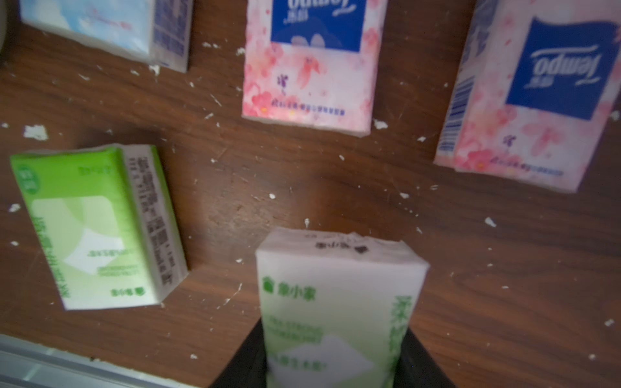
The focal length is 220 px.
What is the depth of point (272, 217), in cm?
12.9
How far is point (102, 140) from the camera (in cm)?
12.6
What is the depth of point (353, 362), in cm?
7.1
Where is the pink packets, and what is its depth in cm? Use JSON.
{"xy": [309, 64], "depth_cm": 8.7}
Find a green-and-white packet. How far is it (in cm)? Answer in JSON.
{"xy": [335, 302], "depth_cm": 6.8}
